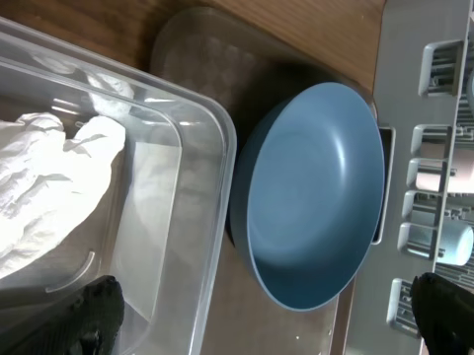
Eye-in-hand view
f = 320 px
- Left or right: which way must the jaws travel to line up with the brown tray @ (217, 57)? Reply in plain English.
- Measured against the claw, the brown tray lies left.
- sideways move needed to align with the blue plate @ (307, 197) in cm? Reply in plain English.
- The left-right offset of the blue plate with respect to the end effector is 4.5 cm to the right.
- up or down, gripper frame, gripper line to the brown tray, how far
Give it in cm. Reply in plain English.
- Measured in the wrist cam image, the brown tray's vertical distance from the end effector's aim line is 4.7 cm up.
